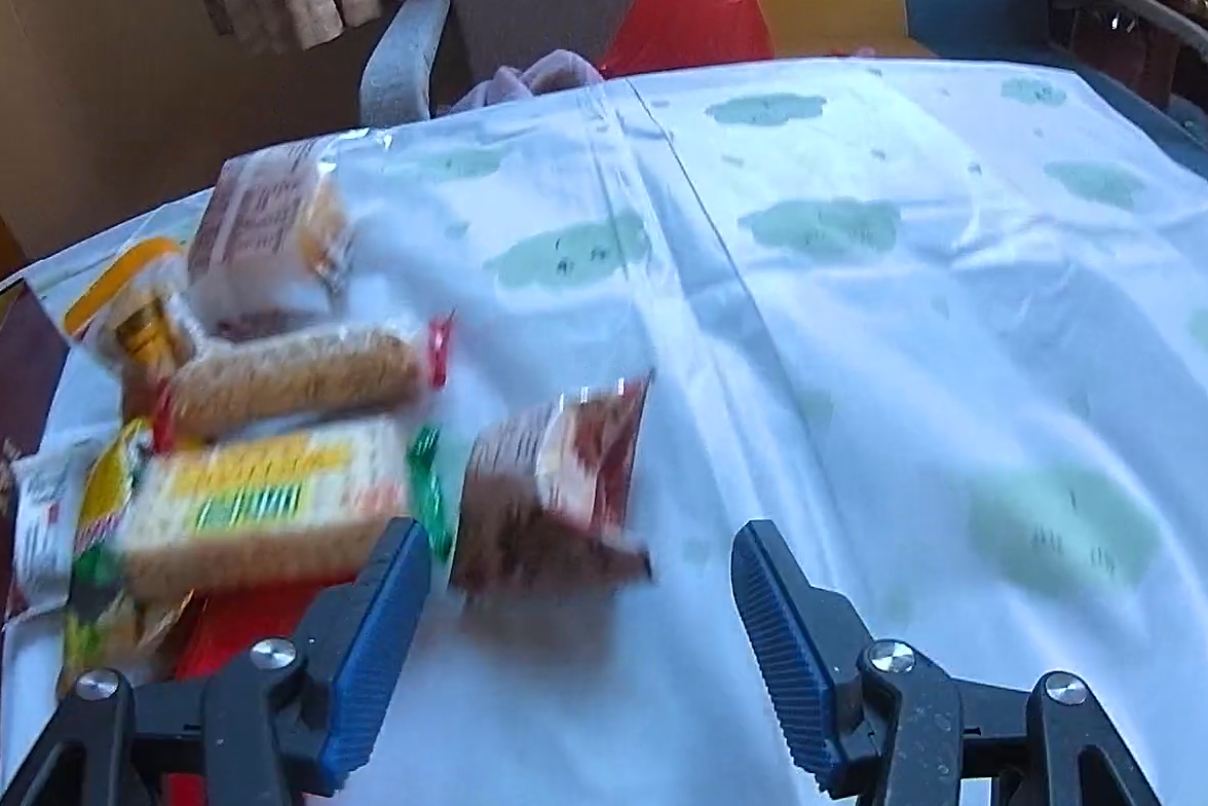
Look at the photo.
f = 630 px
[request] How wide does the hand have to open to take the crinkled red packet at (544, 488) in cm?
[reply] 4.2 centimeters
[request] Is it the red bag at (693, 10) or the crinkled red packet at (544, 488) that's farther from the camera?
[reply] The red bag
